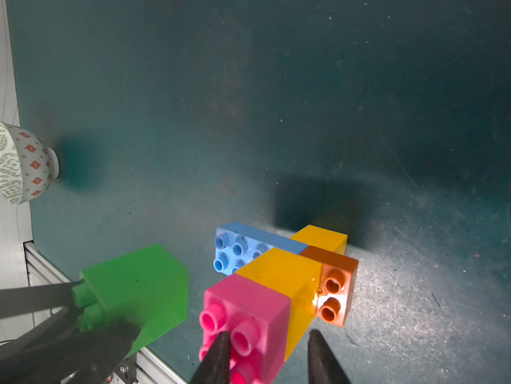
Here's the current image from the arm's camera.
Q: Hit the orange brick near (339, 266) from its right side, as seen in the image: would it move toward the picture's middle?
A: Yes.
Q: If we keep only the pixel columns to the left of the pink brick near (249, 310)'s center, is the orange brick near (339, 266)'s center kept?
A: No.
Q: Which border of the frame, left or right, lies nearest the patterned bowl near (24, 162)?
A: Left.
